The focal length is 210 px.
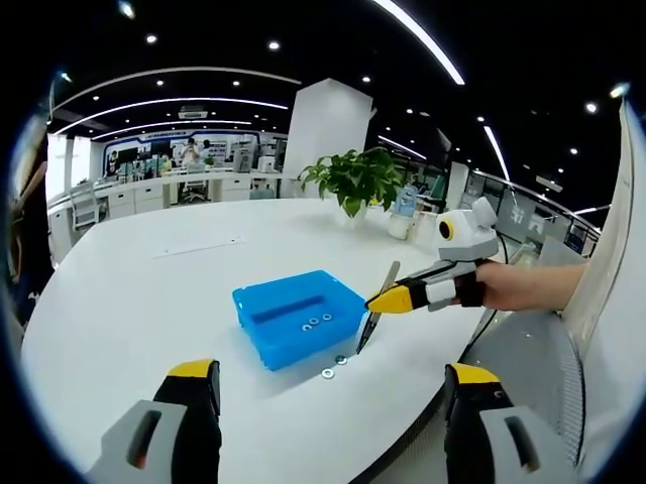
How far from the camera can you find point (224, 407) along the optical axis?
0.165 m

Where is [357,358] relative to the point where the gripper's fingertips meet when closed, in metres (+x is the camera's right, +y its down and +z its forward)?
(0.028, 0.075, 0.155)

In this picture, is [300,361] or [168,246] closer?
[300,361]

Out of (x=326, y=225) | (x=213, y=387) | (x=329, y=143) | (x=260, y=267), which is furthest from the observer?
(x=329, y=143)

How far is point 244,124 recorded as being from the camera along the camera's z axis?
442.6 centimetres

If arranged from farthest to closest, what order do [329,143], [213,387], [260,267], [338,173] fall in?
[329,143], [338,173], [260,267], [213,387]

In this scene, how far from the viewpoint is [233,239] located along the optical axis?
56.6 centimetres

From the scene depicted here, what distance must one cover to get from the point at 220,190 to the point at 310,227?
2.187 meters

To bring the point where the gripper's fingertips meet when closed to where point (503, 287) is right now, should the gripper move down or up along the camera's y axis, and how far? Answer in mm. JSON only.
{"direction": "up", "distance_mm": 27}

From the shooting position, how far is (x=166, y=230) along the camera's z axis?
1.794ft

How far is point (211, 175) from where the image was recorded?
2183 mm

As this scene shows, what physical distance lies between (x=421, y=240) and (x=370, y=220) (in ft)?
1.103

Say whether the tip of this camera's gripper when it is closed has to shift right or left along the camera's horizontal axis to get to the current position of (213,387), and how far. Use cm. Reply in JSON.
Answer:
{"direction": "left", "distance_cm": 5.9}

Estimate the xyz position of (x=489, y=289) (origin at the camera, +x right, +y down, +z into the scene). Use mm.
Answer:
(193, 36, 214)

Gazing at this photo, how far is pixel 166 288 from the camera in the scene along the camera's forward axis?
311 mm

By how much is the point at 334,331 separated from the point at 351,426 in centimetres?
12.6

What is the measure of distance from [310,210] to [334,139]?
87.70 inches

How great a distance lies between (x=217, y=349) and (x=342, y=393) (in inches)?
6.73

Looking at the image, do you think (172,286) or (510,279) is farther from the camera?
(172,286)

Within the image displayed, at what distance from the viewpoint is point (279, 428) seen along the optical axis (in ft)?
0.531

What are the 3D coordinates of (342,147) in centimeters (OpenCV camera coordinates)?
(11.4, -166.3, 280.1)

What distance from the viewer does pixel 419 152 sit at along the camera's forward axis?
14.572 feet

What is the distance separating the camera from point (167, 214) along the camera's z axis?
0.705 meters

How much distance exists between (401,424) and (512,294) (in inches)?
7.87

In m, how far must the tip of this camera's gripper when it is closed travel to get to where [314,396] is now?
0.135

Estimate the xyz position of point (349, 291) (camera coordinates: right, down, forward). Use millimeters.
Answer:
(23, 48, 328)

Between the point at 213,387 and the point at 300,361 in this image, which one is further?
the point at 300,361
